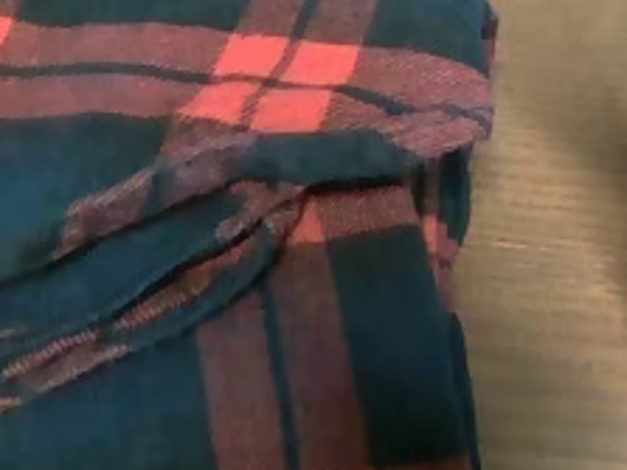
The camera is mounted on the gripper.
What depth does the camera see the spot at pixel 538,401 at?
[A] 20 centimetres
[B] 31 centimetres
[A] 20 centimetres
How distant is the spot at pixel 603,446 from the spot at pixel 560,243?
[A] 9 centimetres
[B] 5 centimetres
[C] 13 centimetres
[B] 5 centimetres
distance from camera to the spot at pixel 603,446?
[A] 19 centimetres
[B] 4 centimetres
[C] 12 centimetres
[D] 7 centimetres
[A] 19 centimetres
